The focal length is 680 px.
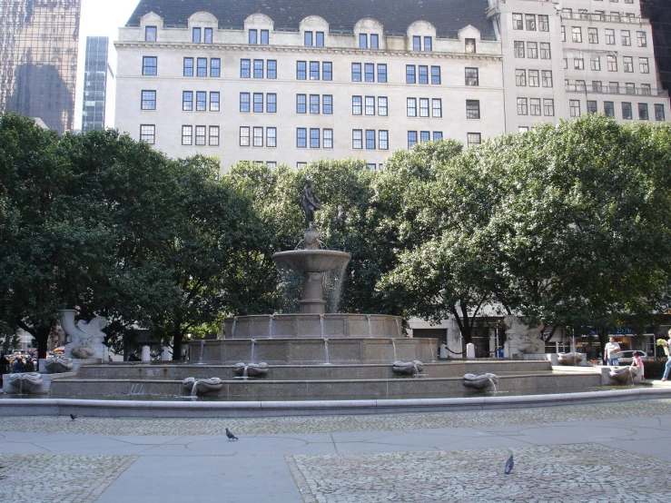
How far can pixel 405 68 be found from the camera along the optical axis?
65.4m

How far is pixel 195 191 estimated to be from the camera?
42.4m

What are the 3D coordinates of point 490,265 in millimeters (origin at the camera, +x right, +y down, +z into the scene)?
(8176, 741, 35688)

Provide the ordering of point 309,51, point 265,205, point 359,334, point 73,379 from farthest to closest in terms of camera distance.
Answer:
point 309,51
point 265,205
point 359,334
point 73,379

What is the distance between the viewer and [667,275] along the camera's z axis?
3584cm

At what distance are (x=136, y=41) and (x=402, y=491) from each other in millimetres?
61847

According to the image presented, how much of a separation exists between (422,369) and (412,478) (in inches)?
445

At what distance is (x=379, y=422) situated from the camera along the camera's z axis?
13.5 meters

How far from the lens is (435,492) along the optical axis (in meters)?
7.85

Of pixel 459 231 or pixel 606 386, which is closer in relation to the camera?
pixel 606 386

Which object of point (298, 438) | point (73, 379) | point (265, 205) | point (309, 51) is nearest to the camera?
point (298, 438)

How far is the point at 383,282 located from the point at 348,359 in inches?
750

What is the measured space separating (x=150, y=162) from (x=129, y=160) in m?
1.17

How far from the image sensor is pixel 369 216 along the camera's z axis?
4388cm

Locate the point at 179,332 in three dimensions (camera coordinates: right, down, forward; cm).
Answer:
(-1002, 522, 4350)

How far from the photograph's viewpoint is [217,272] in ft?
138

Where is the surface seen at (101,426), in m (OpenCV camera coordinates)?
(-4.68, 3.49, 13.55)

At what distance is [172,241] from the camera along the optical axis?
40562 millimetres

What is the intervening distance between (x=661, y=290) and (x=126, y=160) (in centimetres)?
2985

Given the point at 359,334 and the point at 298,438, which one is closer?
the point at 298,438

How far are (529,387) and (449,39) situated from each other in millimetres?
53740

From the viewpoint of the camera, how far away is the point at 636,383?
68.8 ft

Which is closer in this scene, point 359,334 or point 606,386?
point 606,386
